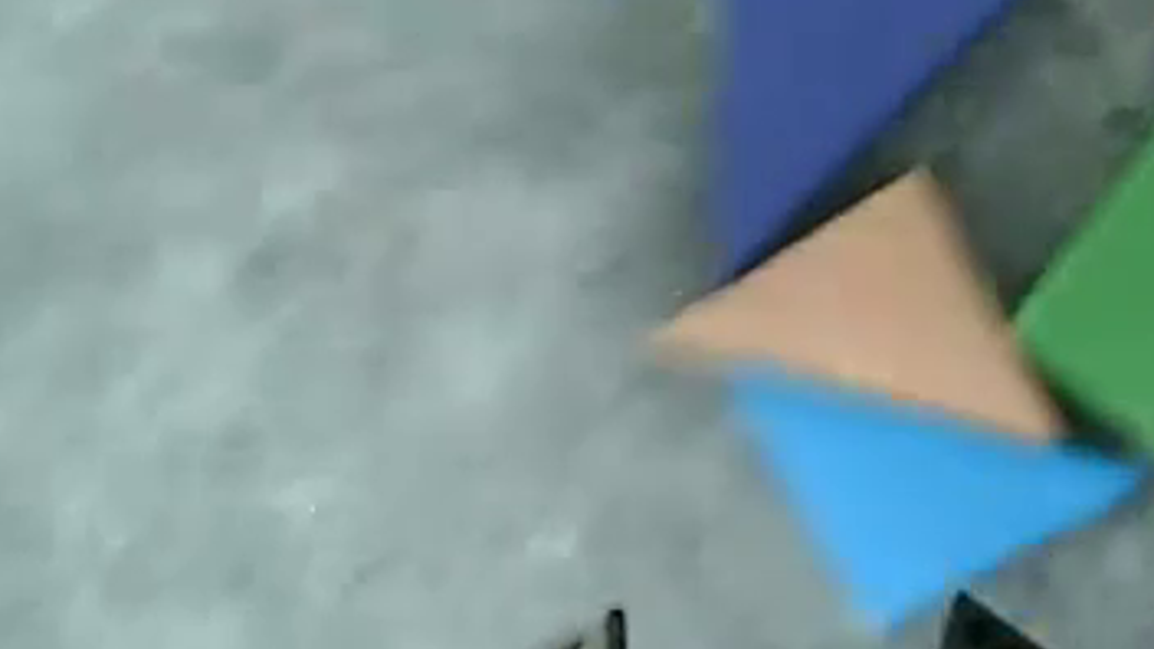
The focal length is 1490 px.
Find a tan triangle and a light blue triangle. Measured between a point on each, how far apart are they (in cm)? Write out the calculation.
Tan triangle: pixel (876, 306), depth ≈ 15.8 cm
Light blue triangle: pixel (913, 499), depth ≈ 16.3 cm
Difference across the image ≈ 2.1 cm
Depth difference = 16.3 − 15.8 = 0.5 cm
Straight-line distance = √(difference across the image² + depth difference²) = √(2.1² + 0.5²) = 2.2 cm
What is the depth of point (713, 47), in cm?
16.5
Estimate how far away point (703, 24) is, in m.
0.165
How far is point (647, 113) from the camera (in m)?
0.168
